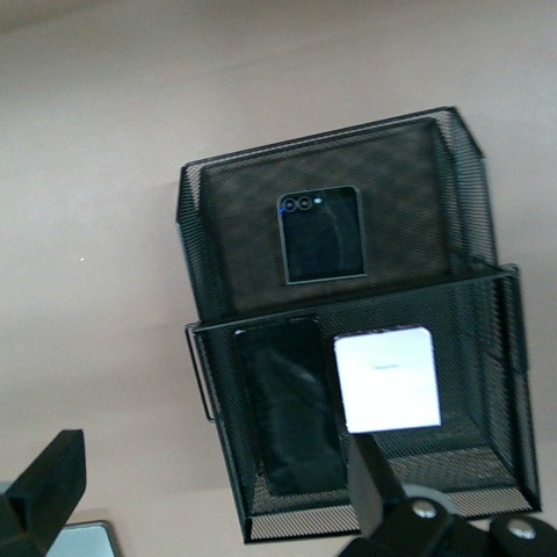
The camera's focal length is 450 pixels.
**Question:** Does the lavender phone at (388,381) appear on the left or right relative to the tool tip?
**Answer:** Right

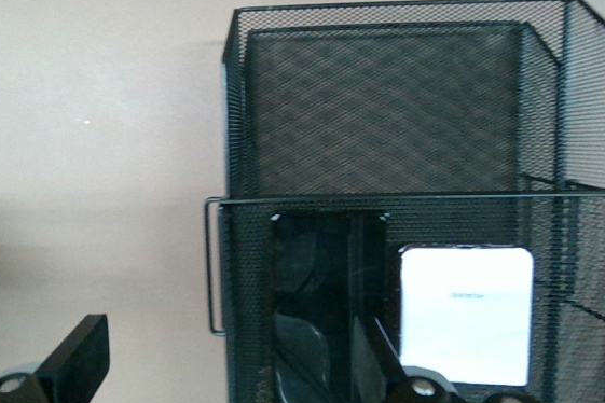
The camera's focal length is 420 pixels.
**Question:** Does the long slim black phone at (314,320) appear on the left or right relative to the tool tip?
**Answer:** Right

